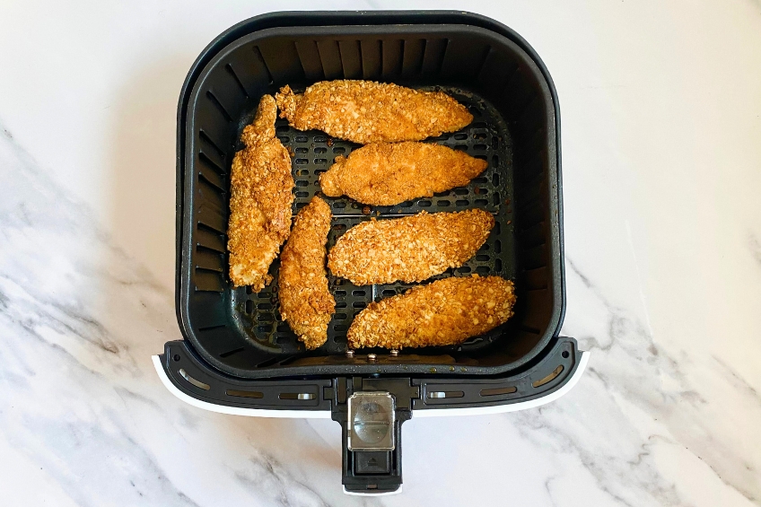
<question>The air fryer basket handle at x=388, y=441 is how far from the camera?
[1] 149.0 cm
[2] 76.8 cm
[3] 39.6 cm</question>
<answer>3</answer>
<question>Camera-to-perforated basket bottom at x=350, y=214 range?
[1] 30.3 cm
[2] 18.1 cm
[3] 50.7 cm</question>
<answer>3</answer>
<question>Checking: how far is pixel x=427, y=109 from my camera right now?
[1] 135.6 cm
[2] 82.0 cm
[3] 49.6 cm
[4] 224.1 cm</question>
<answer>3</answer>
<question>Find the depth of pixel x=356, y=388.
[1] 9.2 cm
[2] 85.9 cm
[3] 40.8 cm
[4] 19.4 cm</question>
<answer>3</answer>
